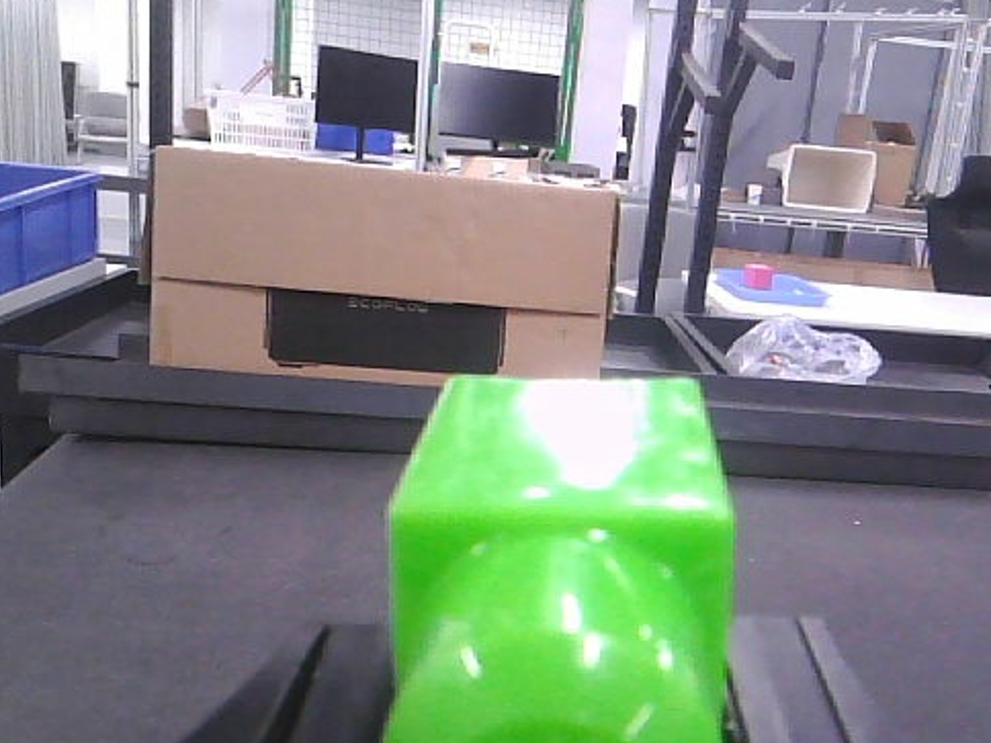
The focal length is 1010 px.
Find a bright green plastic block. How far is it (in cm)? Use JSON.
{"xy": [557, 547], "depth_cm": 9.1}
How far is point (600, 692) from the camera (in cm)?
8.2
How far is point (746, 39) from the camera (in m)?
1.70
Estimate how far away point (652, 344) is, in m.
1.90
